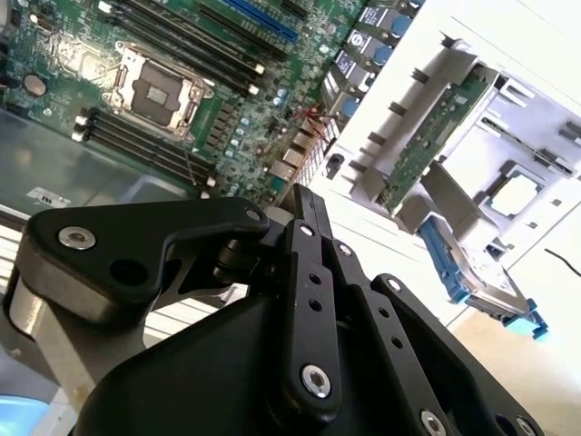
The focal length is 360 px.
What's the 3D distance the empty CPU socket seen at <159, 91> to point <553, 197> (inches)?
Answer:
19.4
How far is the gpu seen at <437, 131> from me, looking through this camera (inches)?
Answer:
14.0
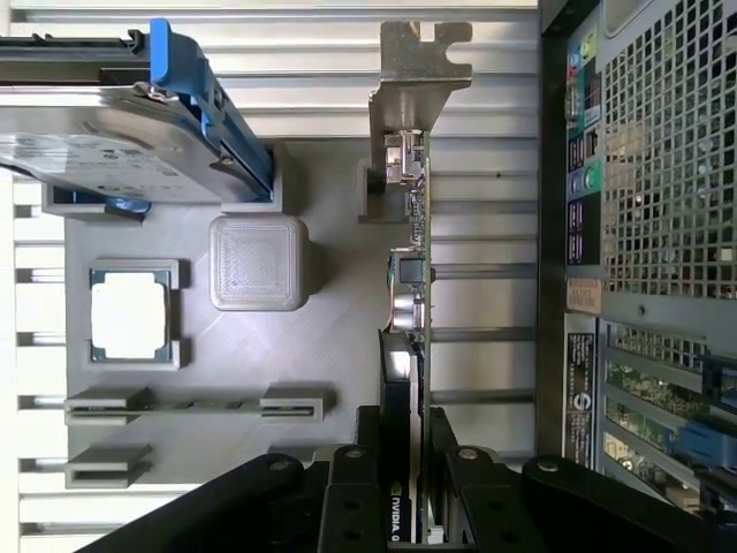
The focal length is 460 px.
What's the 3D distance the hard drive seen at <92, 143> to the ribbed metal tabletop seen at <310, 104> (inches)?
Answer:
5.8
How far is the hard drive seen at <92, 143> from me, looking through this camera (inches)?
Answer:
6.3
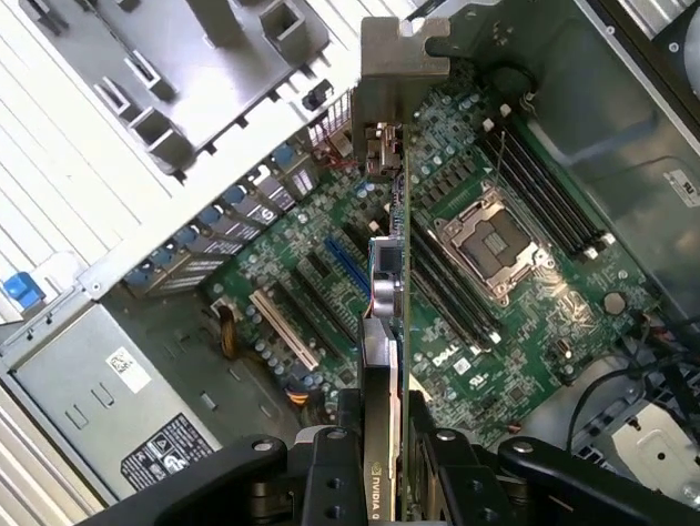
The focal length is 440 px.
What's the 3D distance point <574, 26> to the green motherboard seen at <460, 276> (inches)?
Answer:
8.1
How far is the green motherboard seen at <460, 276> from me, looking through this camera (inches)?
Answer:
15.6
